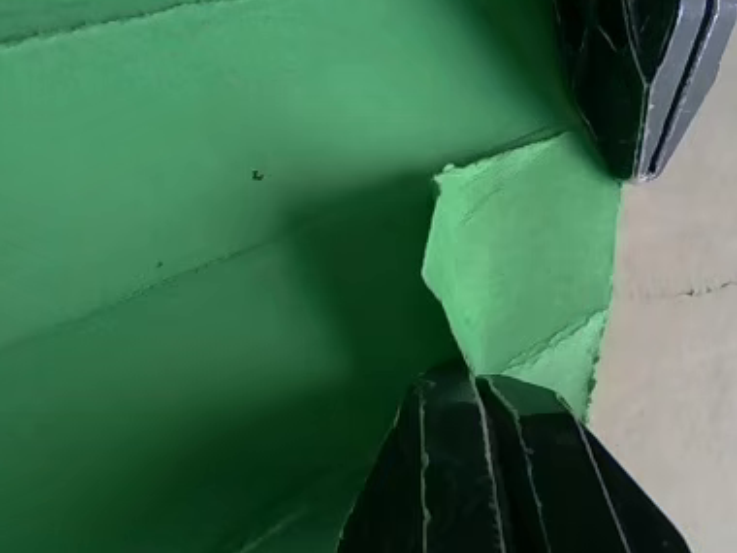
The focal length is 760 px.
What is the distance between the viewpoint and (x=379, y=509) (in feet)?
0.222

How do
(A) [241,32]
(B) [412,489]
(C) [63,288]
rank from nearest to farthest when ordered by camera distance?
1. (B) [412,489]
2. (C) [63,288]
3. (A) [241,32]

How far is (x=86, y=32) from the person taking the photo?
0.098 m

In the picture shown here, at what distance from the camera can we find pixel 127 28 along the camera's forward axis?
0.100 meters

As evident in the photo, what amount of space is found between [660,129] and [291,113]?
0.060 metres

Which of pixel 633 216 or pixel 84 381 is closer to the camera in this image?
pixel 84 381

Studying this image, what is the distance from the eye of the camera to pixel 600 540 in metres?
0.063

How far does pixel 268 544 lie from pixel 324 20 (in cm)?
7.6

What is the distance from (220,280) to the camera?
0.097 metres

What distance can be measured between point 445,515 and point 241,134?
0.060 meters

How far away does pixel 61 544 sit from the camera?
0.266 ft

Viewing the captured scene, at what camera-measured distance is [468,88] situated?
0.127 meters

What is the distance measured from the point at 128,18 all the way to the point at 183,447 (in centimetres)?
5.5

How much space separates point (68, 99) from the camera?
0.095 m

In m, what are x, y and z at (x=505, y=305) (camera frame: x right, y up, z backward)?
(0.020, -0.004, -0.112)

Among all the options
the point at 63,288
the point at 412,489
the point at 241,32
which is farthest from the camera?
the point at 241,32

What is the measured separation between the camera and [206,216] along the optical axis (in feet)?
0.322

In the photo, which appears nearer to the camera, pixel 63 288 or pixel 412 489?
pixel 412 489

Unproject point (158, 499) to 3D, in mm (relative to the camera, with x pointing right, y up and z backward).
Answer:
(-23, -25, -85)

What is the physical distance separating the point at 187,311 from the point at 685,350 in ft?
0.274

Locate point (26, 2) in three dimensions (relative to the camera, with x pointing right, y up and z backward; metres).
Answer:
(-0.042, 0.033, -0.096)

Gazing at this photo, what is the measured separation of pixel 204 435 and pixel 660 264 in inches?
3.29

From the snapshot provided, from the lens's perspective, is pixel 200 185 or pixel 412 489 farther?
pixel 200 185
